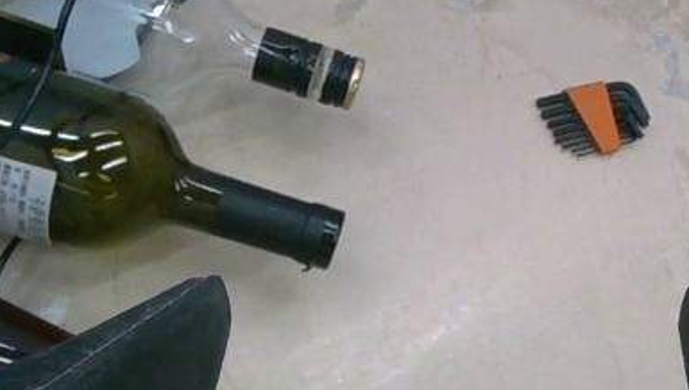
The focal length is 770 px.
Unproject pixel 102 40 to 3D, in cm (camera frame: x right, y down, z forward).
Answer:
(-10.8, -7.2, 38.0)

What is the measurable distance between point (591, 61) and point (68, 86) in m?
0.336

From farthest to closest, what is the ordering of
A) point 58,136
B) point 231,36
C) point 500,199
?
point 500,199 > point 231,36 > point 58,136

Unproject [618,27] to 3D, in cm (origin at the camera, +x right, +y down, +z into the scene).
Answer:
(20.1, -12.3, 53.8)

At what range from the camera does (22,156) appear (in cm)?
33.7

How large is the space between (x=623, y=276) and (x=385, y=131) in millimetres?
173

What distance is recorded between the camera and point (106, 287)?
404 mm

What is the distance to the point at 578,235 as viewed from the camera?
1.534 feet

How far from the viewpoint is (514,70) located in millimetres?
504

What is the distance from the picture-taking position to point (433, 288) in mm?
436

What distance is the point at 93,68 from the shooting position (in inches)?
15.42

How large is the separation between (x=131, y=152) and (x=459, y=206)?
0.192m

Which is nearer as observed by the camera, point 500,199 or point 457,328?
point 457,328

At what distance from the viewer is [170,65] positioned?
1.289ft

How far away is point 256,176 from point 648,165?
259mm

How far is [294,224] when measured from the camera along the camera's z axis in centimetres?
36.3

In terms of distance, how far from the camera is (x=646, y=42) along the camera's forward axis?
0.540 meters

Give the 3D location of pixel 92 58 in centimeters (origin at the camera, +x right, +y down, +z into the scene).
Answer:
(-11.5, -6.5, 38.8)

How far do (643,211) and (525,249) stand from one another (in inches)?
3.69

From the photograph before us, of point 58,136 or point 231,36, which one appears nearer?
point 58,136

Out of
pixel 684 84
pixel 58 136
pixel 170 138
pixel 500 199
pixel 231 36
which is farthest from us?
pixel 684 84

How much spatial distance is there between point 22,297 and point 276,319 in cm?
11.7

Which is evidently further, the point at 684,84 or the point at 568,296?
the point at 684,84
